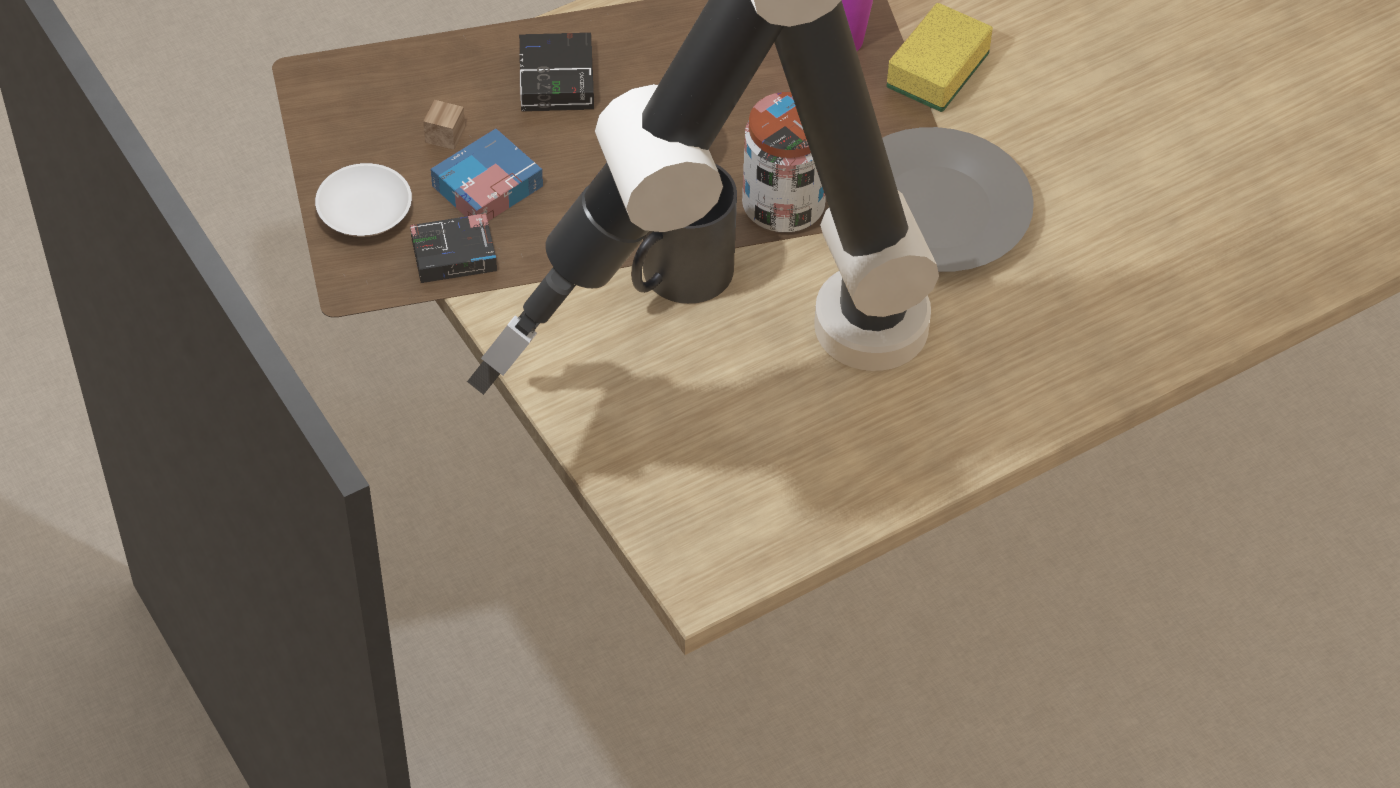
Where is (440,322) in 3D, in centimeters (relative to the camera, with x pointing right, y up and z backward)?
(-32.5, 9.0, -345.0)

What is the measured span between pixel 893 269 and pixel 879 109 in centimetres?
35.5

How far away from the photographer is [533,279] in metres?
2.639

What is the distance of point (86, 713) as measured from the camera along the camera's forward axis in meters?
3.099

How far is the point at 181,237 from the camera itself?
82.33 inches

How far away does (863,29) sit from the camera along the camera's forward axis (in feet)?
9.210

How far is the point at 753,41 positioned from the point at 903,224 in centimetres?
34.2

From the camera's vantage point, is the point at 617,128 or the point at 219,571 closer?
the point at 617,128

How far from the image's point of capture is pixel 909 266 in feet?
8.129

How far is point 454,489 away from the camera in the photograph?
329.4cm

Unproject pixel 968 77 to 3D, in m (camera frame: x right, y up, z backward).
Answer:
(0.274, 0.323, -2.804)

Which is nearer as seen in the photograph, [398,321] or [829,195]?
[829,195]

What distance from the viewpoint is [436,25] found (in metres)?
3.766

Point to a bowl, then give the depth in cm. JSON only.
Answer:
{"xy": [363, 199], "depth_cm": 269.2}

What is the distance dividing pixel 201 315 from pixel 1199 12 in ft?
4.001

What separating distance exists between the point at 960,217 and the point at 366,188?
1.912ft

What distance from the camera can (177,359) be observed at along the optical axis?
2.313 meters

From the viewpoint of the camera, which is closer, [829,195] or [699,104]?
[699,104]
